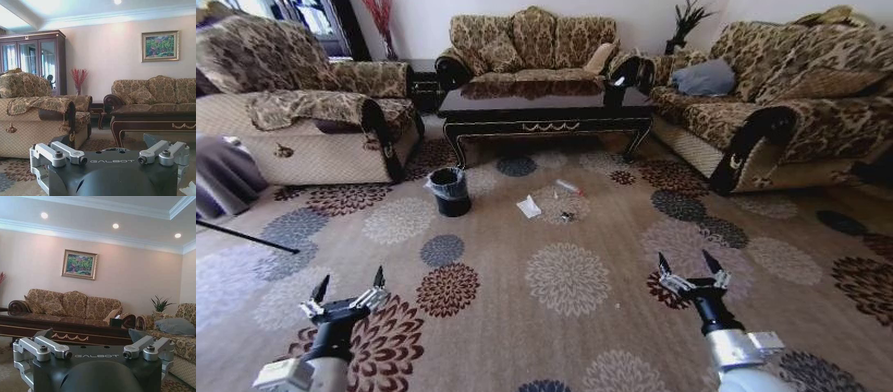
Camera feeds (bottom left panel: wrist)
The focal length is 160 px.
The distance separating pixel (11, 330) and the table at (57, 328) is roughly 0.46 metres.
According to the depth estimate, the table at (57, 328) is 1.62 metres from the camera.
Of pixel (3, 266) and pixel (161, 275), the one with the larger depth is pixel (161, 275).
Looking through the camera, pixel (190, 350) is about 1.61 metres away.
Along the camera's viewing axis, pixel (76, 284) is 3.78 metres out.
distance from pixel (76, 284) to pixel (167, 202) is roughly 2.37 metres
